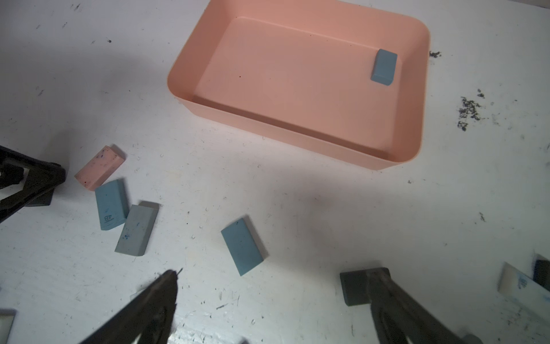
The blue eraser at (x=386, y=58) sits 29 cm from the gripper's fingertips.
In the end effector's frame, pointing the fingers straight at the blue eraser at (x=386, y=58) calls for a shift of 15 cm right and 10 cm up.
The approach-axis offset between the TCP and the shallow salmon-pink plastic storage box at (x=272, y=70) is 23 cm.
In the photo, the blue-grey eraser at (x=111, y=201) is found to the left of the gripper.
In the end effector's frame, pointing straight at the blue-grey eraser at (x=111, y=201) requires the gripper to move down.
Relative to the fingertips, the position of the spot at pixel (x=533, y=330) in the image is lower.
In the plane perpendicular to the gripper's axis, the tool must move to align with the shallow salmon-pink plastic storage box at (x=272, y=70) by 0 cm left and 8 cm up.
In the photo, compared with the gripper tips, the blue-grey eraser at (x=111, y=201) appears higher.
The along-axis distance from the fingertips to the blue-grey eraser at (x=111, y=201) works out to 10 cm.
